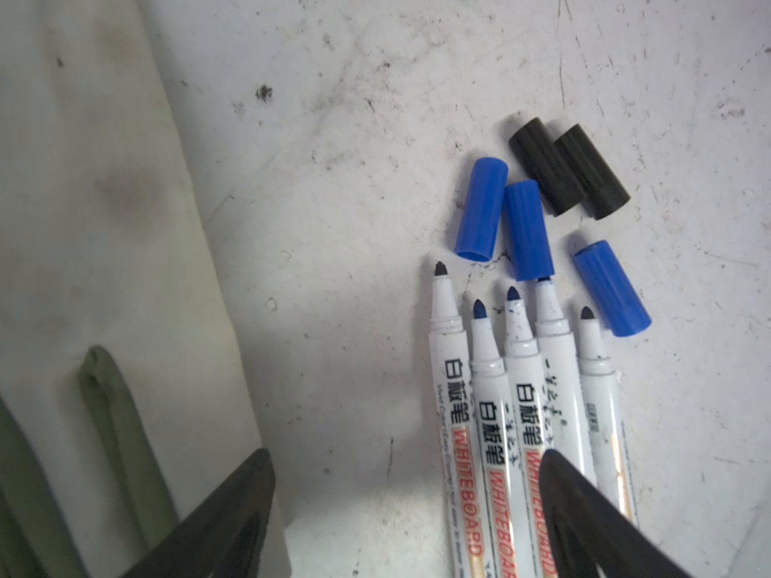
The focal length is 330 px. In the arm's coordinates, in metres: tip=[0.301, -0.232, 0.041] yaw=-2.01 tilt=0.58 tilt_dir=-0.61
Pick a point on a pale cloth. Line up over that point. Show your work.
Pale cloth: pixel (55, 200)
Where the gripper would land: (397, 440)
Error right in the picture ≈ -0.101 m
Error up in the picture ≈ 0.073 m
Picture right, in the arm's axes = (cos(yaw), sin(yaw)) = (cos(-2.01), sin(-2.01)) = (-0.425, -0.905)
Picture up, in the arm's axes = (-sin(yaw), cos(yaw)) = (0.905, -0.425)
Move = error right × picture right + error up × picture up = -0.101 × (-0.425, -0.905) + 0.073 × (0.905, -0.425) = (0.109, 0.060) m
Target = tip + move = (0.301, -0.232) + (0.109, 0.060) = (0.410, -0.172) m
Distance to move = √(0.109² + 0.060²) = 0.124 m
Lined up before the move (within 0.02 m)? 0.124 ≥ 0.02, so no
